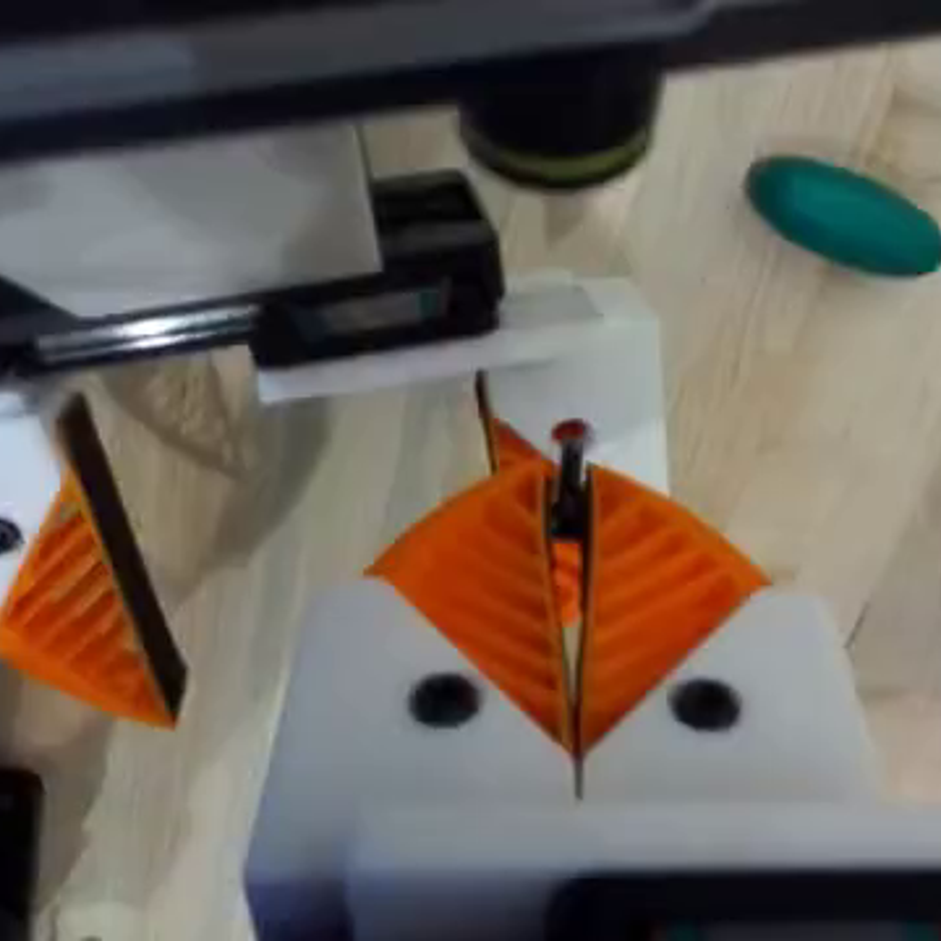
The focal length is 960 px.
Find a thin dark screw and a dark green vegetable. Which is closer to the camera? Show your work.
Thin dark screw: at (568, 511), depth ≈ 18.8 cm
Dark green vegetable: at (848, 215), depth ≈ 37.2 cm
Depths: 18.8 < 37.2
Answer: thin dark screw
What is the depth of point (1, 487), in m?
0.208
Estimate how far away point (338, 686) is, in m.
0.144
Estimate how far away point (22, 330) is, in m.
0.177
